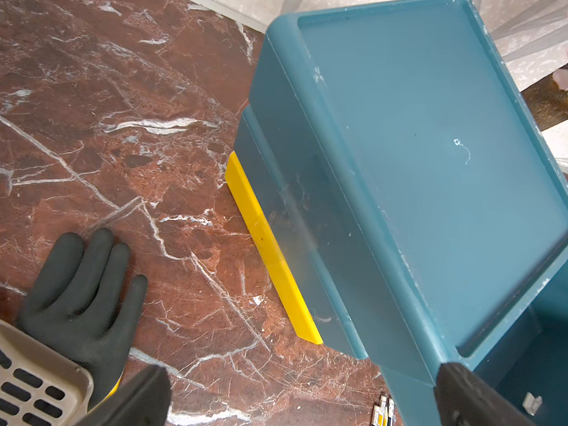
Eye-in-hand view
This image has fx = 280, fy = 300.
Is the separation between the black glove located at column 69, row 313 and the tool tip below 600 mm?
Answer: Yes.
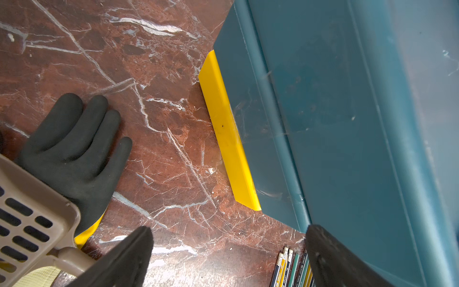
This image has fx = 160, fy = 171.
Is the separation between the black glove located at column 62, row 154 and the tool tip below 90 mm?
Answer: No.
